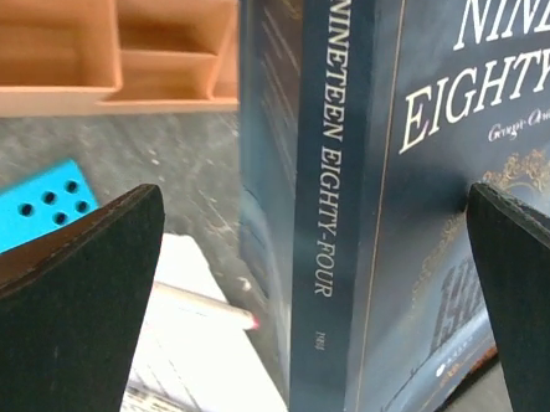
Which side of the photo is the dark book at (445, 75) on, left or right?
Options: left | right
right
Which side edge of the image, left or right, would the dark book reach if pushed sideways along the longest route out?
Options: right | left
left
